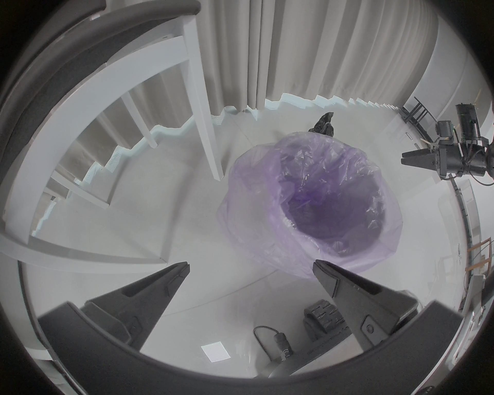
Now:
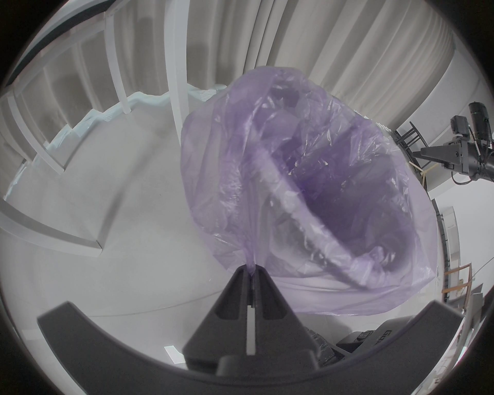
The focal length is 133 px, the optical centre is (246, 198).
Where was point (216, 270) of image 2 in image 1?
[256, 265]
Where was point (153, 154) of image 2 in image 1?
[191, 183]
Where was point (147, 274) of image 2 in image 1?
[206, 274]
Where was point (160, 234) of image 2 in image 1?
[212, 245]
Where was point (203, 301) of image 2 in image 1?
[249, 287]
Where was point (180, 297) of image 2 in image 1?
[232, 287]
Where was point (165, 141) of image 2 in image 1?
[198, 170]
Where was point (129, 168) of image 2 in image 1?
[174, 198]
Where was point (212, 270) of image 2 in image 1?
[253, 265]
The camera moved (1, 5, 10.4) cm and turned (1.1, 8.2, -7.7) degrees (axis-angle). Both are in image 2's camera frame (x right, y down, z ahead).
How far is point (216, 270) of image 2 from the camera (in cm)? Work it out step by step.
Match in image 1: (256, 265)
Lens distortion: too large to triangulate
Estimated depth ~ 23.4 cm
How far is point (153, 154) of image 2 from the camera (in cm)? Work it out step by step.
Match in image 1: (191, 183)
Lens distortion: too large to triangulate
Estimated depth ~ 31.1 cm
